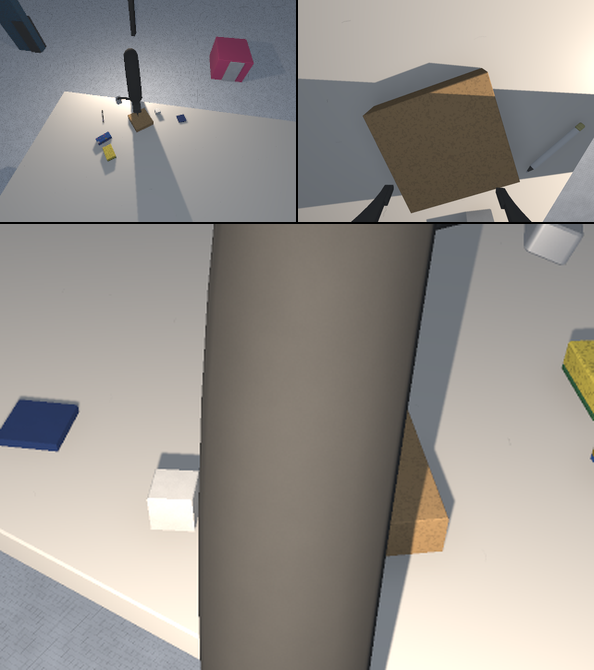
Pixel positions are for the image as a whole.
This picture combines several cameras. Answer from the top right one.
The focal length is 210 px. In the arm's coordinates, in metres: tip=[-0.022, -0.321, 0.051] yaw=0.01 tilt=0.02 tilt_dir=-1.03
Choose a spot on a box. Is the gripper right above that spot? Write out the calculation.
Box: pixel (444, 141)
Spot straight below the gripper: (445, 136)
Gap right in the image ≈ 0.000 m
Gap up in the image ≈ -0.005 m
Image right, in the arm's axes = (cos(yaw), sin(yaw)) = (cos(0.01), sin(0.01)) = (1.000, 0.010)
Image up, in the arm's axes = (-sin(yaw), cos(yaw)) = (-0.010, 1.000)
Move = gap right × image right + gap up × image up = 0.000 × (1.000, 0.010) + (-0.005) × (-0.010, 1.000) = (0.000, -0.005) m
Goal = tip + move = (-0.022, -0.321) + (0.000, -0.005) = (-0.022, -0.326) m
Length of the move = √(0.000² + (-0.005)²) = 0.005 m
Lined up (within 0.02 m)? 0.005 < 0.02, so yes
